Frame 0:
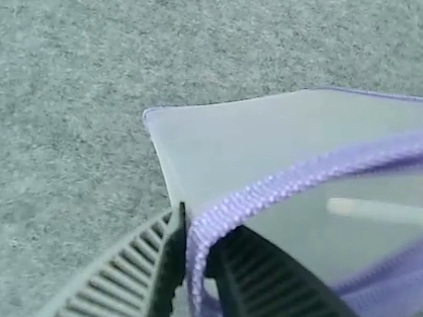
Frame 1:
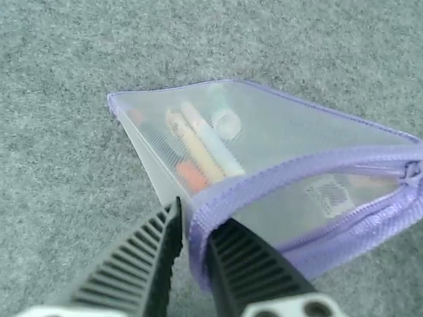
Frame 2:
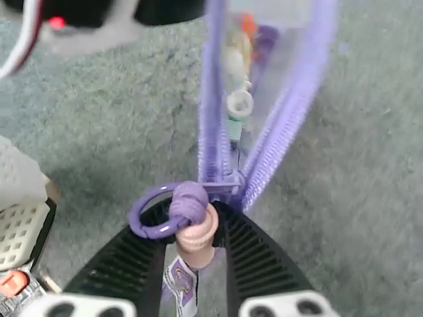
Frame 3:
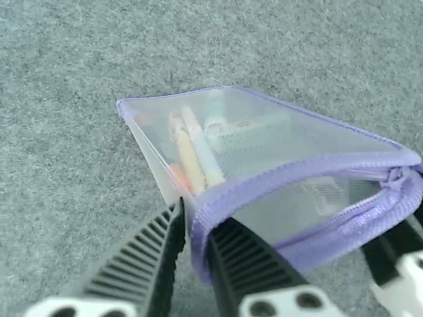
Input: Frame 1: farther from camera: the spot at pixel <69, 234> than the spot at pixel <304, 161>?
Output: Yes.
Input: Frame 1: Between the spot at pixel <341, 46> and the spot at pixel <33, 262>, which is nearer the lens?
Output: The spot at pixel <33, 262> is nearer the lens.
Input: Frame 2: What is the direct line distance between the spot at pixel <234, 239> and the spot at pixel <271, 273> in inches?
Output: 0.9 inches
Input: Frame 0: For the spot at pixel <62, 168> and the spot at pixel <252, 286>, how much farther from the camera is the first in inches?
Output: by 7.3 inches
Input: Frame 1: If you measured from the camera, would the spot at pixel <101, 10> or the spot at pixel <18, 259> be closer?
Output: Should be the spot at pixel <18, 259>.
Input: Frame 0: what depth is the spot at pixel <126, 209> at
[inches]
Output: The depth is 11.0 inches.
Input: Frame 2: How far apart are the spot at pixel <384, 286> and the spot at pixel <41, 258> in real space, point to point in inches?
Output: 12.5 inches
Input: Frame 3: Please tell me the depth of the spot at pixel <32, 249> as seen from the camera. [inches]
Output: The camera is 9.8 inches from the spot at pixel <32, 249>.
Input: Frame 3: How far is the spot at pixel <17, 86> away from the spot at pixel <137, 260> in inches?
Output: Somewhere around 9.8 inches.
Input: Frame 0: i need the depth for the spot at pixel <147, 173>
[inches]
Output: I'd estimate 11.5 inches.
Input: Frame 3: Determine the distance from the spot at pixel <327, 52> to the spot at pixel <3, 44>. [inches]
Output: Best guess: 13.2 inches.
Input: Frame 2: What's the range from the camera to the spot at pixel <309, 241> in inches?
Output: It's about 11.4 inches away.
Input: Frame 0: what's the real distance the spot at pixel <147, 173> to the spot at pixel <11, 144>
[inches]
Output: Best guess: 3.4 inches.
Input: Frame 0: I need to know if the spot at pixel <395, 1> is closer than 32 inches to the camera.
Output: Yes.
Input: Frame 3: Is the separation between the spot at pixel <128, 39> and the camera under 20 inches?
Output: Yes.
